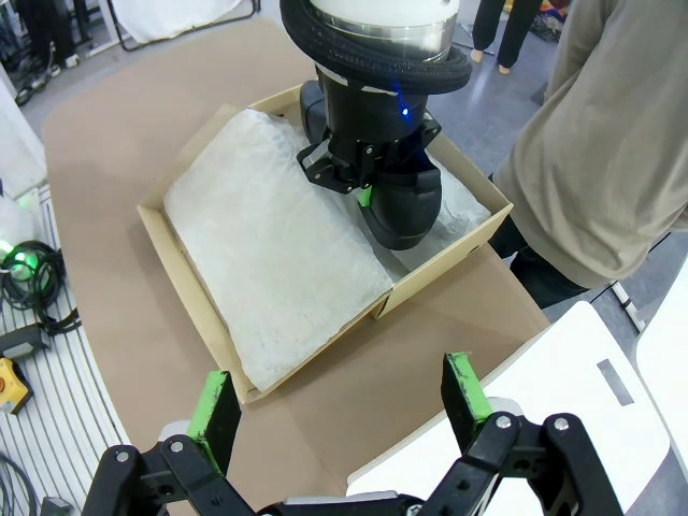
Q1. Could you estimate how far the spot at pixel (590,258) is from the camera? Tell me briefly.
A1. Relative to the camera, the spot at pixel (590,258) sits at a depth of 0.616 metres.

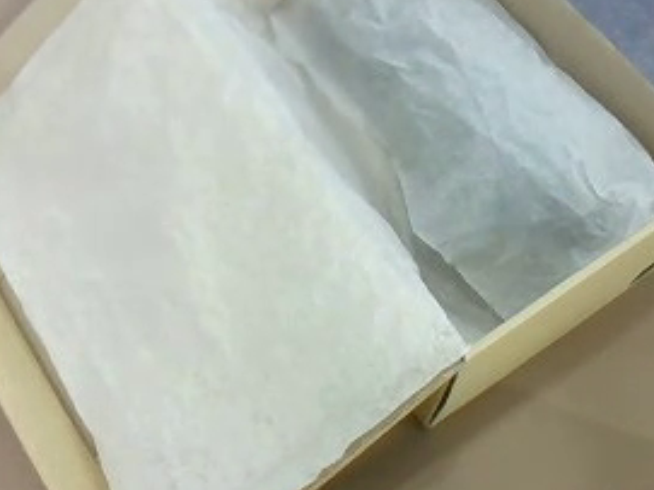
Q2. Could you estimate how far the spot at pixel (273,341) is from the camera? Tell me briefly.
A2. Relative to the camera, the spot at pixel (273,341) sits at a depth of 0.443 metres.

